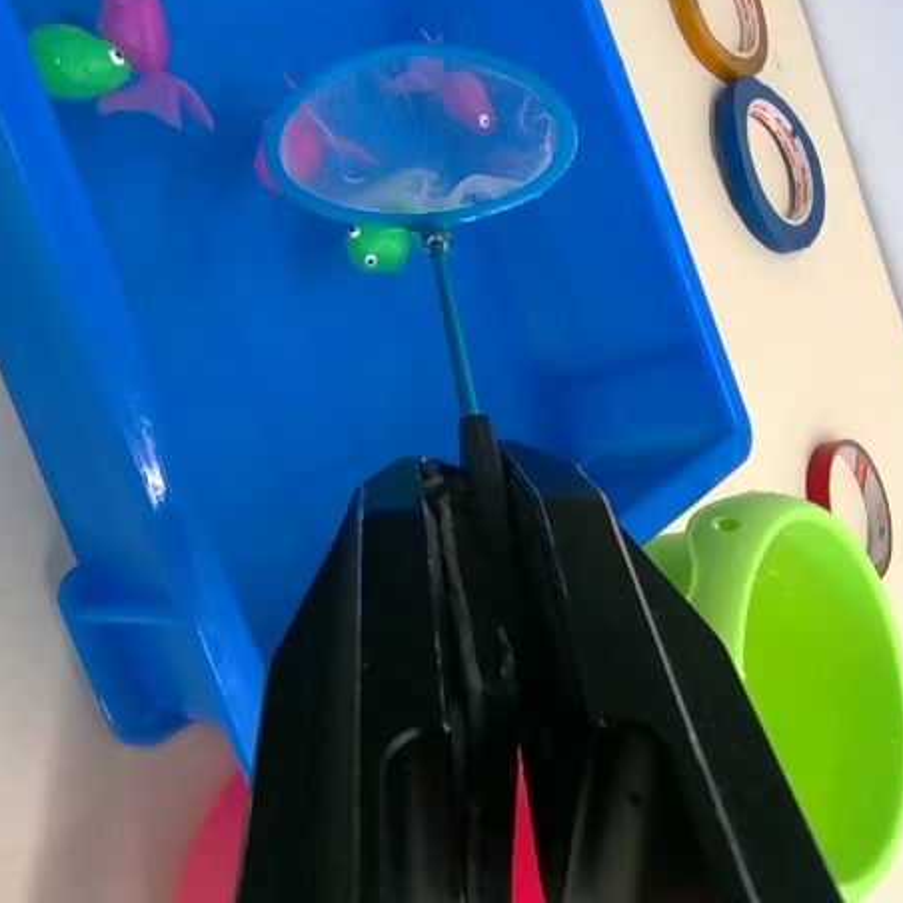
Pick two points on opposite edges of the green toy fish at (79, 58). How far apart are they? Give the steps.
Physical size: about 1.6 cm
Endpoints: (79, 28), (79, 98)
Size in the image = 98 - 28 = 70 px
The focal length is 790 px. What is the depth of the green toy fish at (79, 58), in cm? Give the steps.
Depth = focal length * physical size / size in the image = 790 * 1.6 / 70 = 18.1 cm
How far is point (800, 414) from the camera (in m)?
0.458
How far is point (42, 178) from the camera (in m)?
0.128
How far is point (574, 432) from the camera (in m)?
0.290
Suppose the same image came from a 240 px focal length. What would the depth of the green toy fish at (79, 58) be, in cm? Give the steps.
Depth = focal length * physical size / size in the image = 240 * 1.6 / 70 = 5.5 cm
